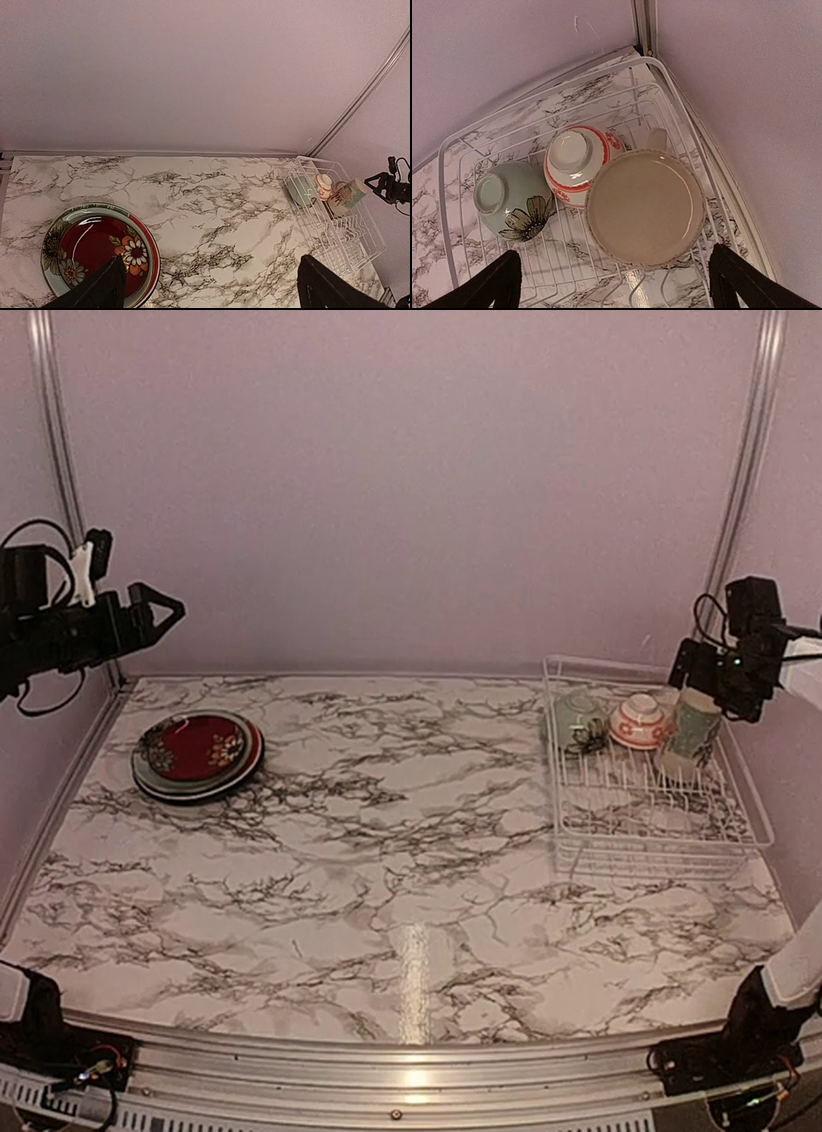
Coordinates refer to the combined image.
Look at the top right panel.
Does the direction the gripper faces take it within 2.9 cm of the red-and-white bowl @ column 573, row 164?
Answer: no
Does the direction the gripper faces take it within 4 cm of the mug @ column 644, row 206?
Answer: yes
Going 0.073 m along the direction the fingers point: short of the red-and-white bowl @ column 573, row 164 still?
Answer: yes
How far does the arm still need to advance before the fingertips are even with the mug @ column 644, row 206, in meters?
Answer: 0.038 m
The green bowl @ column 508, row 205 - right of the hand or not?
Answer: no
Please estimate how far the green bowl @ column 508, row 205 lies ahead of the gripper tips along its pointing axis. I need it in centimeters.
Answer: 12.6 cm
